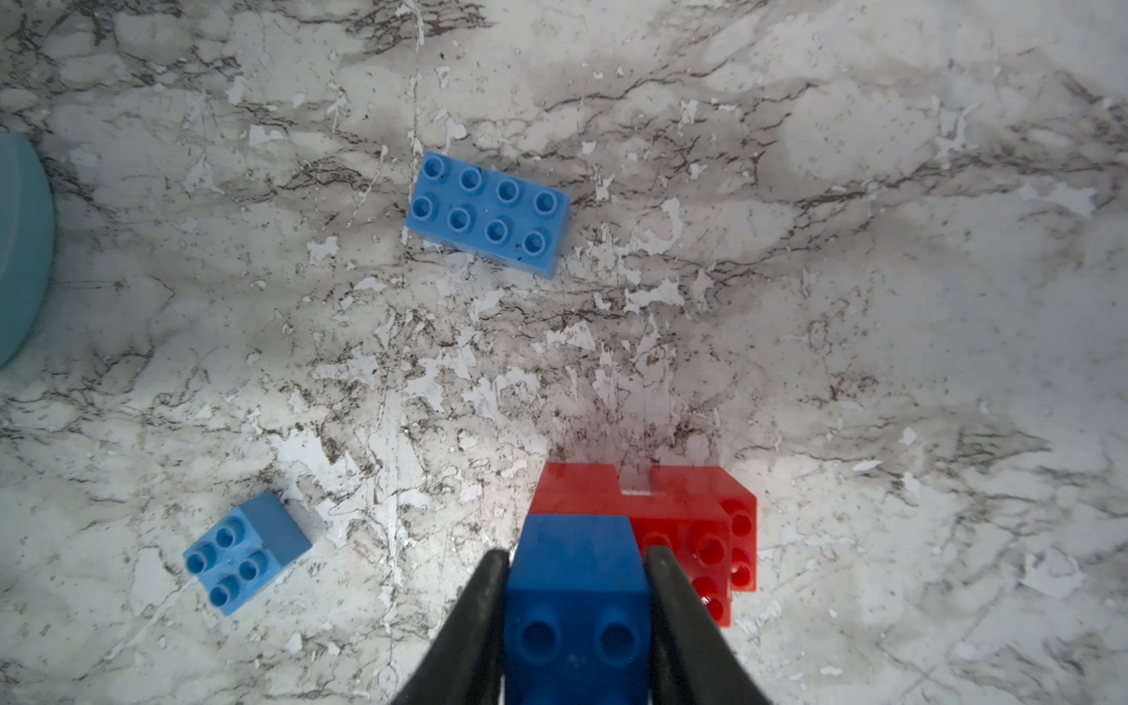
How long would the blue oblong brick seen at (489, 213) be if I held it up to a ruler?
Options: 4 cm | 6 cm | 14 cm | 9 cm
=> 6 cm
Of the dark blue square brick seen at (577, 586) and the small blue square brick seen at (246, 553), which is a longer way from the camera?
Options: the dark blue square brick | the small blue square brick
=> the small blue square brick
How much is the distance from the blue oblong brick seen at (489, 213) to the small blue square brick seen at (246, 553)?
Options: 17 cm | 7 cm | 11 cm
=> 17 cm
